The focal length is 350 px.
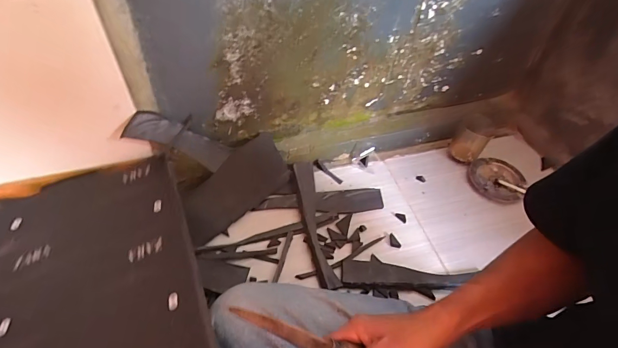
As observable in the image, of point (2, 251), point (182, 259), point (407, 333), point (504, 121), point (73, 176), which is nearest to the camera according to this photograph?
point (407, 333)

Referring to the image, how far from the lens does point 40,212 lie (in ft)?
1.790

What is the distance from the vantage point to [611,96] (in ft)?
2.112

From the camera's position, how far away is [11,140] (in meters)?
0.538

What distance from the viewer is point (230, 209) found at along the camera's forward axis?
63.5 centimetres

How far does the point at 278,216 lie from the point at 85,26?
16.03 inches

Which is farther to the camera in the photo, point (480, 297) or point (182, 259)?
point (182, 259)

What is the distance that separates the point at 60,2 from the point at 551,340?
0.664 meters

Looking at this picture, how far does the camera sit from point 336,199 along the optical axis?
68.3 cm

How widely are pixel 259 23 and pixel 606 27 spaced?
0.620 metres

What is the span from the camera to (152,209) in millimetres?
515

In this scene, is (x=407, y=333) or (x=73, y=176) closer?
(x=407, y=333)

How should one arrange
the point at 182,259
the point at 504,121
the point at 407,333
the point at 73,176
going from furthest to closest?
the point at 504,121 > the point at 73,176 > the point at 182,259 > the point at 407,333

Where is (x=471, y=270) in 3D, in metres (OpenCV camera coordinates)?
(0.282, 0.167, 0.616)

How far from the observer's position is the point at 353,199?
68.7 centimetres

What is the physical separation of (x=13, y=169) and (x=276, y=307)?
1.643ft

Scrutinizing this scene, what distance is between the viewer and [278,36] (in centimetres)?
56.0

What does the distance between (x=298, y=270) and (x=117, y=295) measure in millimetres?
271

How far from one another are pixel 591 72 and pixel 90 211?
90.9cm

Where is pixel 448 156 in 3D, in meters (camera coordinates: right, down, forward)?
(0.312, -0.040, 0.796)

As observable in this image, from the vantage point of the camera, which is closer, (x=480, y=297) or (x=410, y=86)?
(x=480, y=297)

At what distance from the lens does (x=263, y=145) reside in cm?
66.9

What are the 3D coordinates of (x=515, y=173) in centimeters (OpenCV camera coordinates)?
(43.6, -0.2, 75.0)
